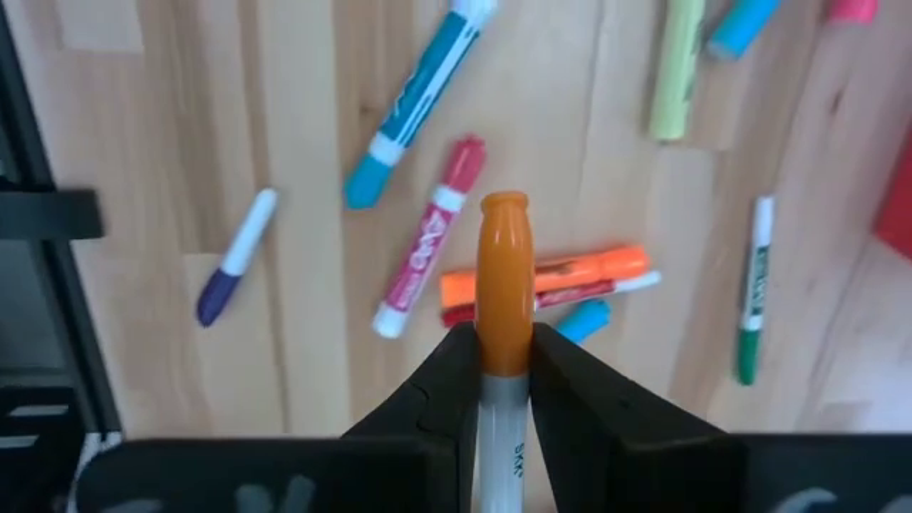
Input: need width of the orange cap at <505, 285>
Reply in plain English.
Output: Around 1.1 centimetres across.
Input: Please tell me how long the orange cap at <505, 285> is. Reply in plain English.
Output: I'd put the orange cap at <505, 285> at 3.7 centimetres.
Input: Which is at less depth: the orange cap at <505, 285> or the pink marker at <466, 161>? Reply in plain English.
Output: I'd say the orange cap.
Input: How far away from the viewer does the orange marker at <619, 264> sit? Reply in plain English.
Output: Somewhere near 27.0 centimetres.
